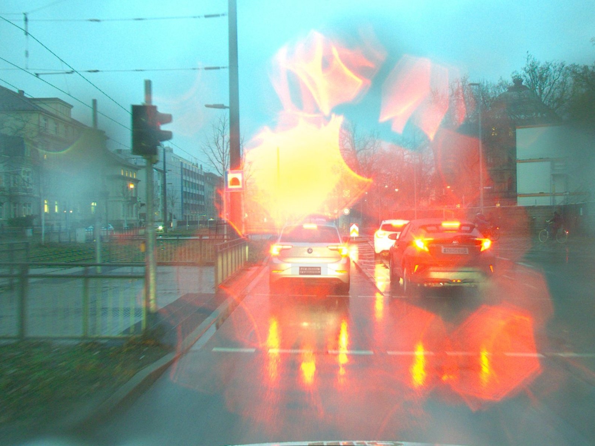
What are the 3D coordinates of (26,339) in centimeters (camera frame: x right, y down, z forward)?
(-313, 128, 710)

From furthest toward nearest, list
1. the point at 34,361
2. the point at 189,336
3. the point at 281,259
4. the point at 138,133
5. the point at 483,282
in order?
1. the point at 281,259
2. the point at 483,282
3. the point at 138,133
4. the point at 189,336
5. the point at 34,361

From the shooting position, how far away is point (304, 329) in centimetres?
1185

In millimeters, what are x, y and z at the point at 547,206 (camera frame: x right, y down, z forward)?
(18213, -1137, 42962)

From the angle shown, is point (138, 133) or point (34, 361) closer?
point (34, 361)

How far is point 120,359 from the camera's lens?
637 cm

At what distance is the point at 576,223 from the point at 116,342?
3598 cm

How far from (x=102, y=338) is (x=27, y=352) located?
0.79 meters

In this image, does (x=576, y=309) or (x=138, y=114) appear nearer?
(x=138, y=114)

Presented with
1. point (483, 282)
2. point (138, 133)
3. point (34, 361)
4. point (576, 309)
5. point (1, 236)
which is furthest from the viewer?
point (1, 236)

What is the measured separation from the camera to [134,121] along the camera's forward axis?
30.8 ft

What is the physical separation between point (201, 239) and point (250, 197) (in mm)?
2418

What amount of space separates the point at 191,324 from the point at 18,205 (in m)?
75.5

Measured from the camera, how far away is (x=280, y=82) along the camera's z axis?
17688mm

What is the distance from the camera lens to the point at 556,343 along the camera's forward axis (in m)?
7.66

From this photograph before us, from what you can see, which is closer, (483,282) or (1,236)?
(483,282)

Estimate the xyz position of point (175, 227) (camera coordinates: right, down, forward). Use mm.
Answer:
(-3550, 129, 17720)

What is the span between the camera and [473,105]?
222 ft

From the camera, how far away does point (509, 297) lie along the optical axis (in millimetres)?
10946

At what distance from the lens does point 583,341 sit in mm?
7791

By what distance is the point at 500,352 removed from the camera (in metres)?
11.0

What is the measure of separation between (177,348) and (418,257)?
18.8 feet

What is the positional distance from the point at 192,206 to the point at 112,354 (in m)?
11.4
